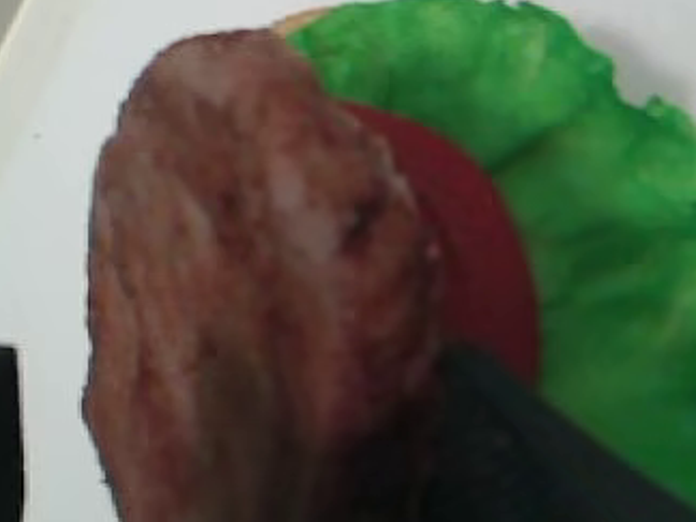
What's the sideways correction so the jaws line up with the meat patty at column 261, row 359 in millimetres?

4 mm right

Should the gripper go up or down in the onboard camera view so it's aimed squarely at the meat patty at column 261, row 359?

up

